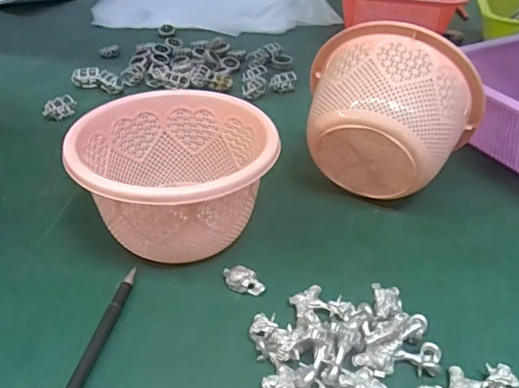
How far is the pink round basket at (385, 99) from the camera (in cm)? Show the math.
Opposite edges: (308, 111), (484, 111)
Actual size: about 14.5 cm
Apparent size = 484 - 308 = 176 px
Focal length: about 510 px
Distance = focal length * actual size / apparent size = 510 * 14.5 / 176 = 42.0 cm
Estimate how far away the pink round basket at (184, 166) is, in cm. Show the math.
Opposite edges: (61, 152), (280, 152)
Actual size: about 17.2 cm
Apparent size = 280 - 61 = 219 px
Distance = focal length * actual size / apparent size = 510 * 17.2 / 219 = 40.1 cm
